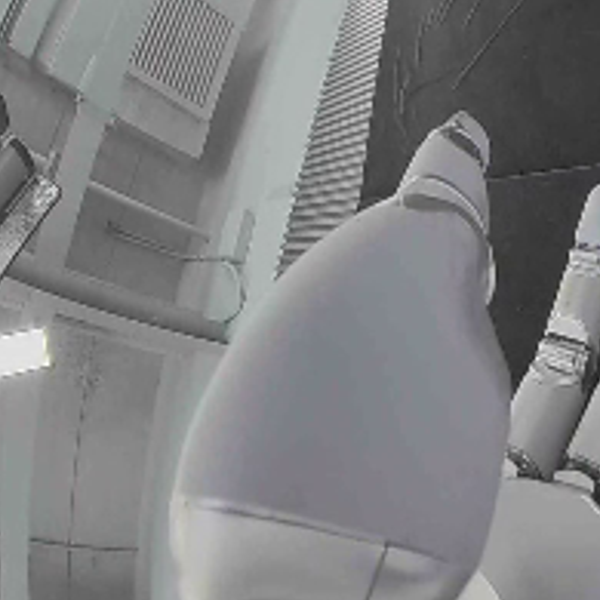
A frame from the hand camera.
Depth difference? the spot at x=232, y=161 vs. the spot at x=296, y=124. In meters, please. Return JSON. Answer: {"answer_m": 0.55}
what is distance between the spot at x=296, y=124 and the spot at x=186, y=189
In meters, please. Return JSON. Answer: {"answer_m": 0.85}
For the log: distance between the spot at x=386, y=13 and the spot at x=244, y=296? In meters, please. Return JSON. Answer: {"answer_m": 0.98}
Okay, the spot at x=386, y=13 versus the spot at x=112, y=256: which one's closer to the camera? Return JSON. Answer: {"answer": "spot at x=386, y=13"}
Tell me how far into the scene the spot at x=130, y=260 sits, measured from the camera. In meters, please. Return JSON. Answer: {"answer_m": 2.17}
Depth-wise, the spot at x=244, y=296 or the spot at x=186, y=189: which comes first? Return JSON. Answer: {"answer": "spot at x=244, y=296"}
